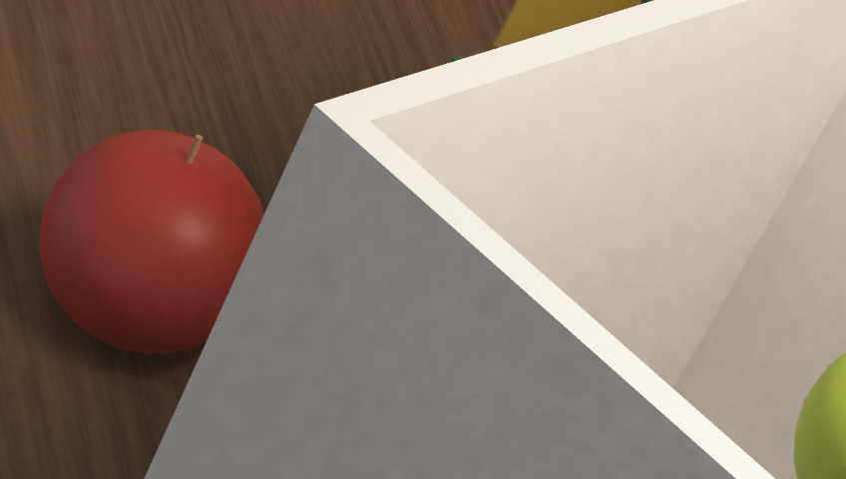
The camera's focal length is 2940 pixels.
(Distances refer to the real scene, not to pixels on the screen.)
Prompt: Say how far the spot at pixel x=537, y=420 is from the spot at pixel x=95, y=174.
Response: approx. 29.2 centimeters

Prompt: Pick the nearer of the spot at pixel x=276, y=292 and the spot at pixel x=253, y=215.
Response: the spot at pixel x=276, y=292

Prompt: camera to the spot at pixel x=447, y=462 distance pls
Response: approx. 71.4 centimeters

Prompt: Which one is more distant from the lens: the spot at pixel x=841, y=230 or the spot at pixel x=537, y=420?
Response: the spot at pixel x=841, y=230

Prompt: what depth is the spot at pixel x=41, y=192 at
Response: approx. 102.7 centimeters

